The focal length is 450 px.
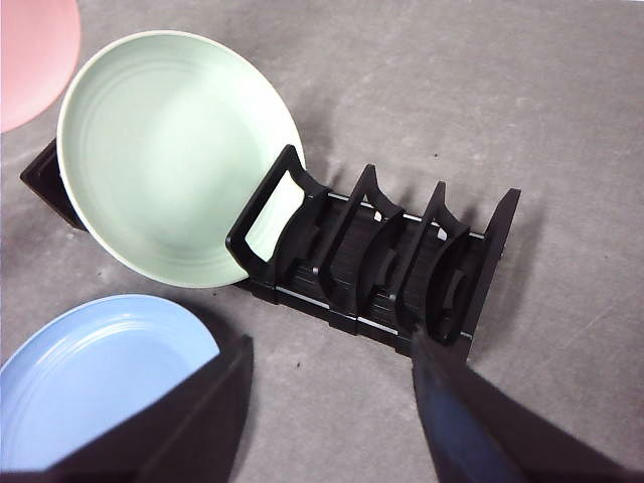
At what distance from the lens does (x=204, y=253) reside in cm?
36.4

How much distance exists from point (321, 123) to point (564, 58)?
268 mm

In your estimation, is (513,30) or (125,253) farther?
(513,30)

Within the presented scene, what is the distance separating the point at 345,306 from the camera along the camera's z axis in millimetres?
346

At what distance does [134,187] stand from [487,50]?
1.330 feet

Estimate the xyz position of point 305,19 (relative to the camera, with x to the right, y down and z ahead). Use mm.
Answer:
(-32, -289, 597)

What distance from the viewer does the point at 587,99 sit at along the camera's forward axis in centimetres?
45.3

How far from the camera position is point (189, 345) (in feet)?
1.19

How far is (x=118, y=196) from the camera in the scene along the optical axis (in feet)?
1.09

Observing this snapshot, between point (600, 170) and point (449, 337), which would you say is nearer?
point (449, 337)

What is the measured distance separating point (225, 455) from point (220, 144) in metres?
0.33

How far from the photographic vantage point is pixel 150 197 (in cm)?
35.1

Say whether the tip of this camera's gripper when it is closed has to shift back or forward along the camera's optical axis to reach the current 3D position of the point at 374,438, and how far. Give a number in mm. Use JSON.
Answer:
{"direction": "forward", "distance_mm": 195}

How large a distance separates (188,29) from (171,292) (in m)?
0.40

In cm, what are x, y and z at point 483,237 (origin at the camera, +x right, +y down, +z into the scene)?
(11.5, -0.2, 34.1)

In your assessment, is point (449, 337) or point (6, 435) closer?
point (449, 337)

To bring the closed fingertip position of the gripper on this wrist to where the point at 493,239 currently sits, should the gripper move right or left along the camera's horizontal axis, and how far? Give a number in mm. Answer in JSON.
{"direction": "right", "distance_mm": 107}

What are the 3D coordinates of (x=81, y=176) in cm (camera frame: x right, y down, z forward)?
(-16.8, -4.3, 30.8)

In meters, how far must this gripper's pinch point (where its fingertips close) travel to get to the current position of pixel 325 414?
0.23

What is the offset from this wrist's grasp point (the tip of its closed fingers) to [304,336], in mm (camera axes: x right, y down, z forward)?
(-22, 48, 242)

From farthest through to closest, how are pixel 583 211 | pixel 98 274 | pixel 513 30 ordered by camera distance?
pixel 513 30, pixel 98 274, pixel 583 211

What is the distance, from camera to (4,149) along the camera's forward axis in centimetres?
54.3

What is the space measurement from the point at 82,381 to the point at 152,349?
0.197ft

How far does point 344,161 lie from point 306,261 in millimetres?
123

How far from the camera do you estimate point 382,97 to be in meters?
0.50

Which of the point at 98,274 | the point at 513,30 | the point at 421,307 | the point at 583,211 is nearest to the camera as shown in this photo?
the point at 421,307

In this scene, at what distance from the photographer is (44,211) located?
479 mm
